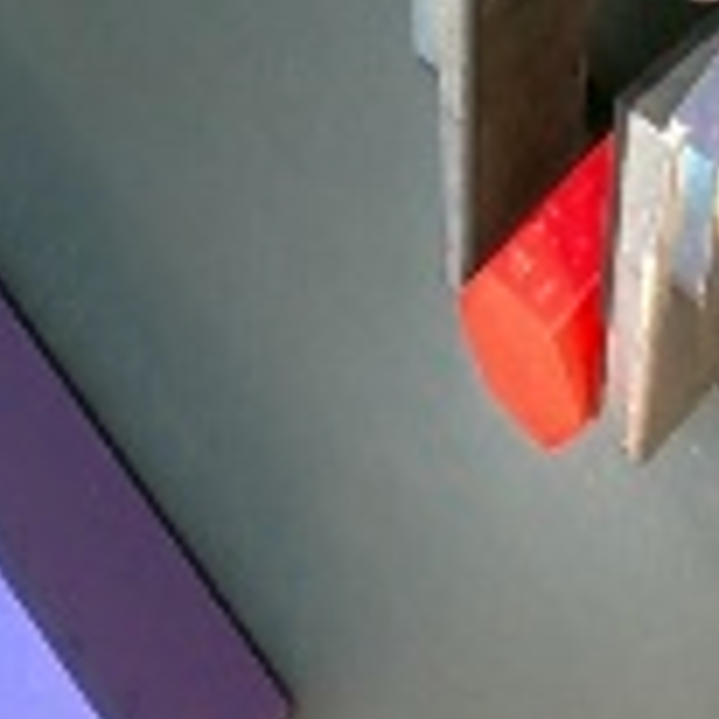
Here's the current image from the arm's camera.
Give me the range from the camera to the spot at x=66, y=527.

24.4 cm.

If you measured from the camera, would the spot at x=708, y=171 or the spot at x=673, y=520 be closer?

The spot at x=708, y=171.

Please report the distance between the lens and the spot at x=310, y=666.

25.6 cm.

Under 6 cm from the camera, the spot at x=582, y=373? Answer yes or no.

No.

